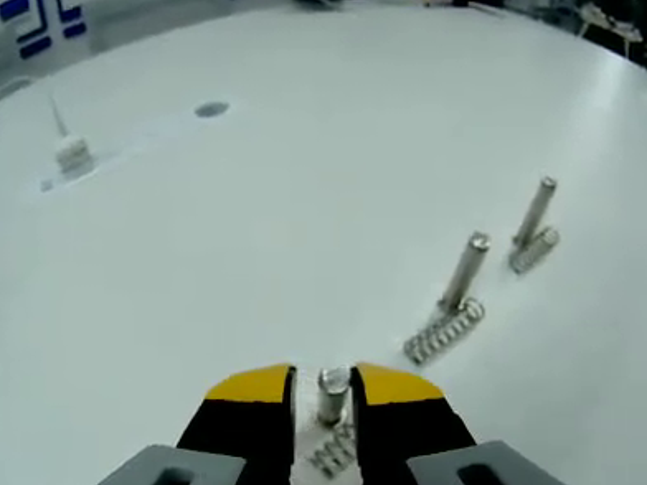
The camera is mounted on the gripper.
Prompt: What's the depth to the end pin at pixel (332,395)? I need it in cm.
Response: The camera is 11.6 cm from the end pin at pixel (332,395).

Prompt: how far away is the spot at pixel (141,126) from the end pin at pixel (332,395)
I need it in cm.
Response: Somewhere around 37.9 cm.

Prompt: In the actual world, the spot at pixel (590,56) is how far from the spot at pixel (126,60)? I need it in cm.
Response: About 131.6 cm.

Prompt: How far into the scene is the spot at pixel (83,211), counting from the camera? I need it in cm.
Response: Looks like 25.7 cm.

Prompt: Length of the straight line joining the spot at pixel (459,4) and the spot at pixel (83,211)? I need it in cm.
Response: Roughly 147.4 cm.

